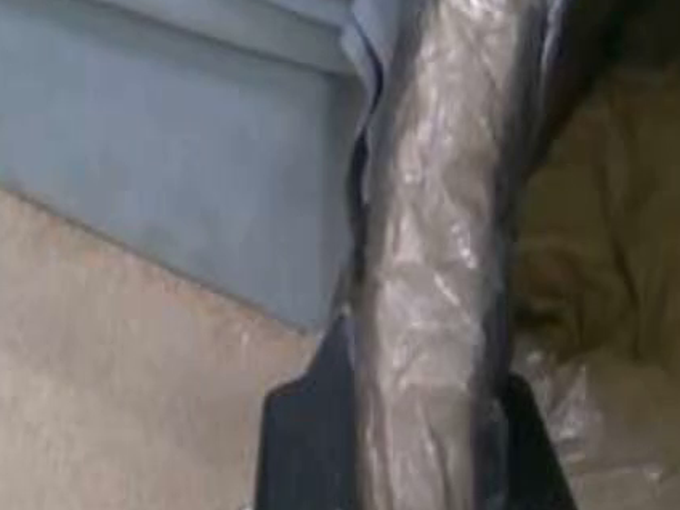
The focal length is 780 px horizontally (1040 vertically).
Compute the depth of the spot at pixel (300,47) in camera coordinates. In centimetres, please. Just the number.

42.8

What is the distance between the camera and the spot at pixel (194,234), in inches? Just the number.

23.0

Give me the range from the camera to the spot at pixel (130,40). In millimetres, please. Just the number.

503

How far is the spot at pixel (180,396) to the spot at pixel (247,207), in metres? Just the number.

0.115

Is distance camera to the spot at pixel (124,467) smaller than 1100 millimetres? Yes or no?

yes

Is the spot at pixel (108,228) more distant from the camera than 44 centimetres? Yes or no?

yes

